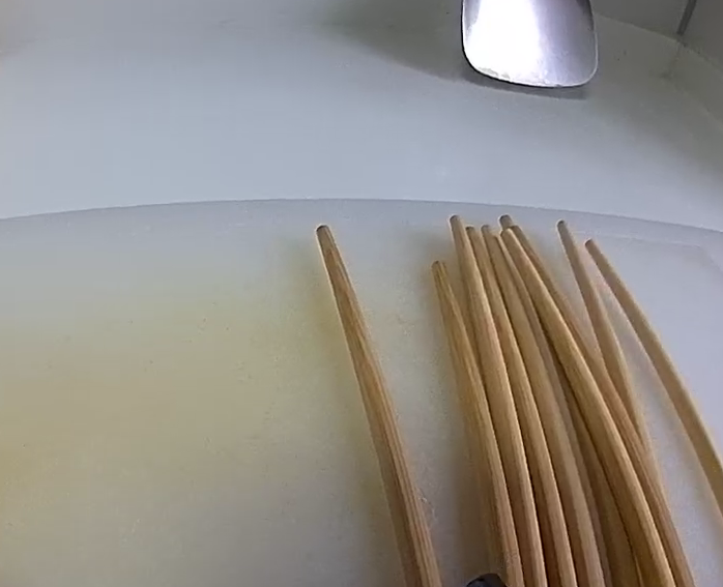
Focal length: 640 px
What's the as-the-crow-flies distance from the spot at 499,118 to the spot at 385,177?
1) 22.3 centimetres
2) 10.7 centimetres
2
If you measured from the camera, how much farther would the spot at 499,118 be than the spot at 657,457?
1) 16.1 centimetres
2) 8.5 centimetres
3) 2.4 centimetres
4) 4.5 centimetres
1
Give me the direct distance from the spot at 382,370 to the spot at 139,153.
1) 8.8 centimetres
2) 14.2 centimetres
2
For the spot at 233,502 and the spot at 382,370, whose distance to the camera is larger?
1) the spot at 233,502
2) the spot at 382,370
2
From where this photo was taken, how far away is the spot at 139,153?
1) 24.2 centimetres
2) 46.0 centimetres
1
what's the real distance the spot at 370,49 to the spot at 233,502
1) 30.6 centimetres
2) 16.2 centimetres
1
Who's farther from the camera here, the spot at 385,177 or the spot at 370,49?
1) the spot at 385,177
2) the spot at 370,49
2
